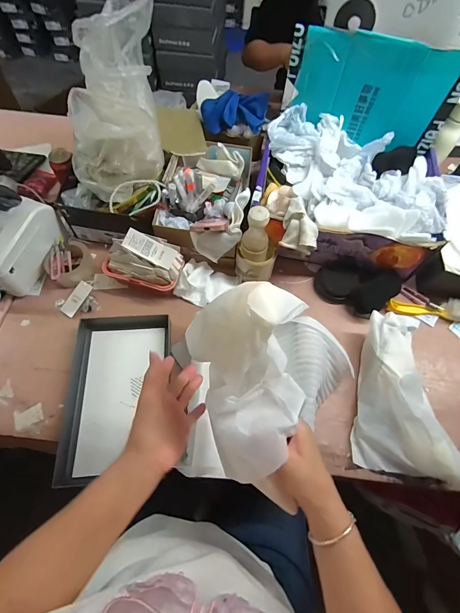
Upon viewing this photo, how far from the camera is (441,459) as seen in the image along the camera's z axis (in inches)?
19.95

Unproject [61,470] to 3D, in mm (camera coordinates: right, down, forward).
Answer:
(-281, 274, 520)

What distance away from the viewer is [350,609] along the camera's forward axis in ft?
1.05

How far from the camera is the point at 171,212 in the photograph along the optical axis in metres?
0.70

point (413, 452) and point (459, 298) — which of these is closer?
point (413, 452)

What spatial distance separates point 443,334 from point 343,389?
275 mm

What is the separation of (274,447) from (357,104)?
727 millimetres

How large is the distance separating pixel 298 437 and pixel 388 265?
493 mm

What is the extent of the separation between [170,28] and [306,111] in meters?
0.42

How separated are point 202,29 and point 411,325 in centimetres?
87.0

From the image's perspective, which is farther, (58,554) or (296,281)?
(296,281)

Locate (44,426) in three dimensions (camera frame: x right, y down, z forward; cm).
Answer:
(-34.1, 22.0, 57.3)

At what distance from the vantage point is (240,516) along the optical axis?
0.59 meters

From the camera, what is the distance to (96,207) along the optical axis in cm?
75.0

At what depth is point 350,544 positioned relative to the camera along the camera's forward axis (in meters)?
0.33

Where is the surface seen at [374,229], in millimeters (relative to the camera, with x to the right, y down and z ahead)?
(286, -152, 618)

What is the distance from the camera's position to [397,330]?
1.941ft

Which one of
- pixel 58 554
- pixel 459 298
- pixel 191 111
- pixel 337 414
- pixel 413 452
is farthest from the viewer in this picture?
pixel 191 111

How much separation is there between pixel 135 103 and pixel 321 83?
0.40 meters

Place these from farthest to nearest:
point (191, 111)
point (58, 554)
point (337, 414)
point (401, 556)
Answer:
point (401, 556) > point (191, 111) > point (337, 414) > point (58, 554)

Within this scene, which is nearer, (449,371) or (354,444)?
(354,444)

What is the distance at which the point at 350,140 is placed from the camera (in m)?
0.72

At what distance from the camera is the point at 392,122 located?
683 millimetres
